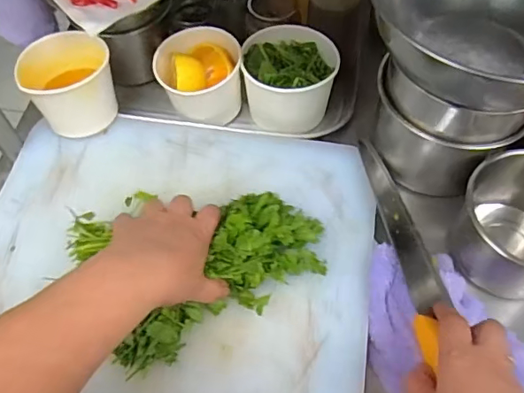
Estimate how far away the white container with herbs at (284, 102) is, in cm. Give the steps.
Edge pixels: (290, 24), (290, 134)
True size: about 12.7 cm
Apparent size = 134 - 24 = 110 px
Focal length: about 510 px
Distance from the camera = focal length * true size / apparent size = 510 * 12.7 / 110 = 58.9 cm
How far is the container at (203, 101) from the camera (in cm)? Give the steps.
Edge pixels: (203, 25), (203, 123)
True size: about 11.1 cm
Apparent size = 123 - 25 = 98 px
Distance from the camera = focal length * true size / apparent size = 510 * 11.1 / 98 = 57.8 cm
